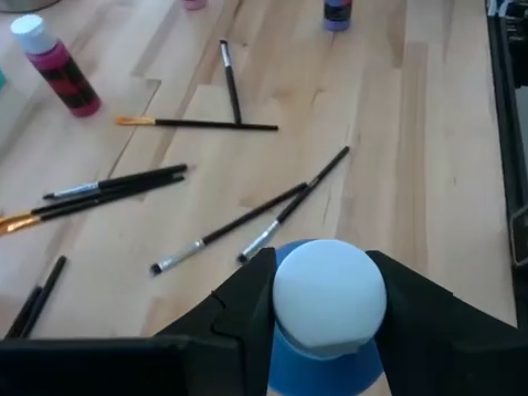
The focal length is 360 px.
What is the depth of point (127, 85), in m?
0.422
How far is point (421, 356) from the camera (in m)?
0.069
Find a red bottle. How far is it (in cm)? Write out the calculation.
Position in the image: (50, 59)
Edges: (43, 75), (70, 54)
Size in the image = sqrt((70 - 43)^2 + (75 - 54)^2) = 34 px
Physical size: about 3.4 cm
Distance = focal length * physical size / size in the image = 360 * 3.4 / 34 = 36.0 cm
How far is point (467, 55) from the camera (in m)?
0.423
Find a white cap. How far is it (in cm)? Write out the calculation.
Position in the image: (38, 40)
Edges: (21, 43), (45, 25)
Size in the image = sqrt((45 - 21)^2 + (43 - 25)^2) = 30 px
Physical size: about 2.7 cm
Distance = focal length * physical size / size in the image = 360 * 2.7 / 30 = 32.4 cm
